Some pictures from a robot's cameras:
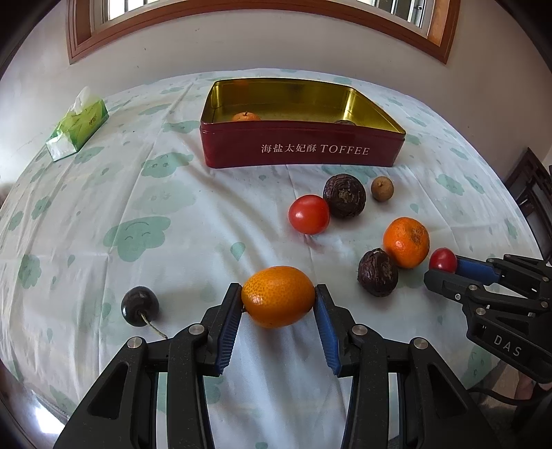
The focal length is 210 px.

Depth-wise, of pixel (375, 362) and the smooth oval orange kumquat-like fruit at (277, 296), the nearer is pixel (375, 362).
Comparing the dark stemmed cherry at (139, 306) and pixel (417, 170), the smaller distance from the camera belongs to the dark stemmed cherry at (139, 306).
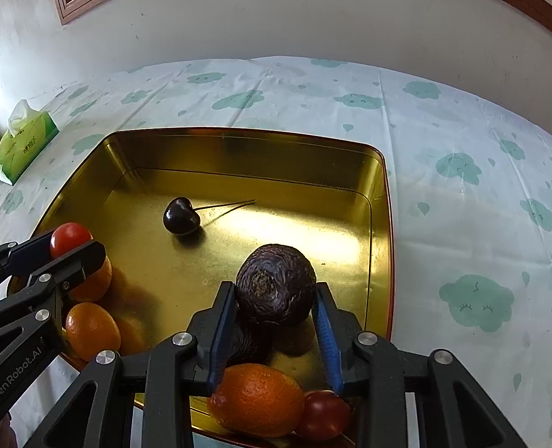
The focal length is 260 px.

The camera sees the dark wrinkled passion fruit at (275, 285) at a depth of 105 mm.
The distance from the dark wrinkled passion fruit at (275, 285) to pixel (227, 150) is 128 mm.
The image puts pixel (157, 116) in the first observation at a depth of 289 mm.
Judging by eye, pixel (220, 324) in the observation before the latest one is 82 mm from the camera.
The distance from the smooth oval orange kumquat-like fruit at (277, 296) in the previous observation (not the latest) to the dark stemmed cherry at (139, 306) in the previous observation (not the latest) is 87 mm.
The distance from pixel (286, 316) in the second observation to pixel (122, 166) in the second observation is 221 mm.
